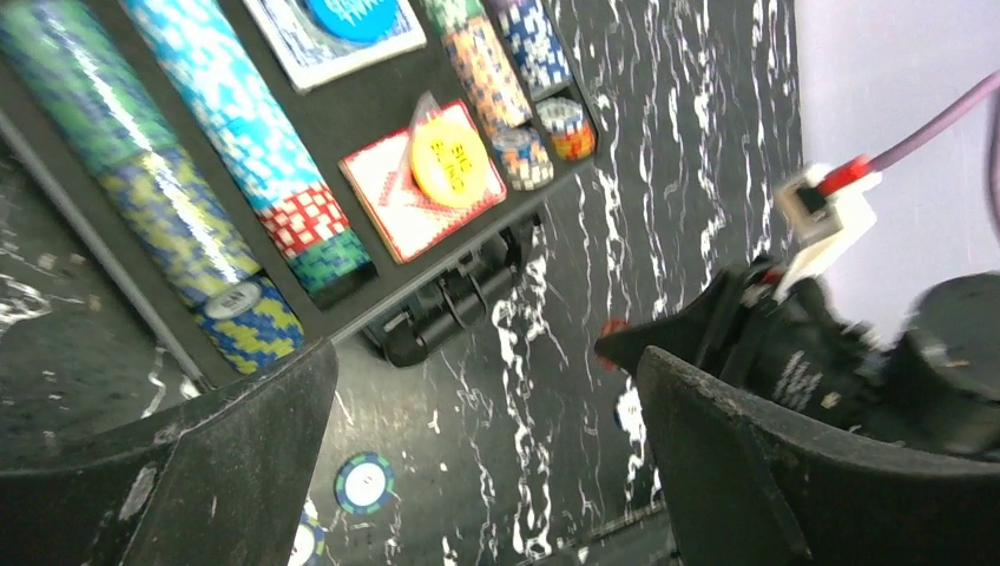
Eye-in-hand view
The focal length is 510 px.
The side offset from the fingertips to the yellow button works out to 22 mm left.
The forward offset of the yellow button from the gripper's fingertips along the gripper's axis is 167 mm.
